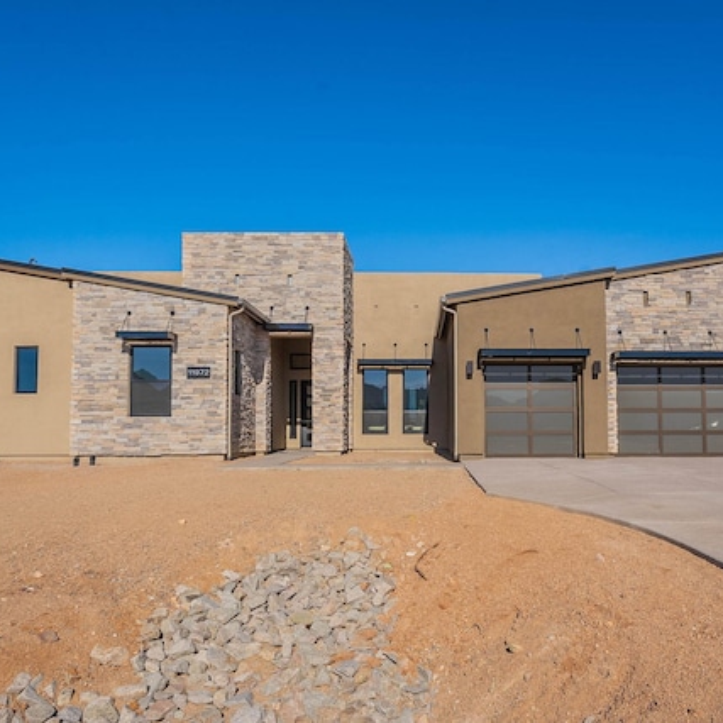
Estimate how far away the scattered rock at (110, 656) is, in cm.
507.0
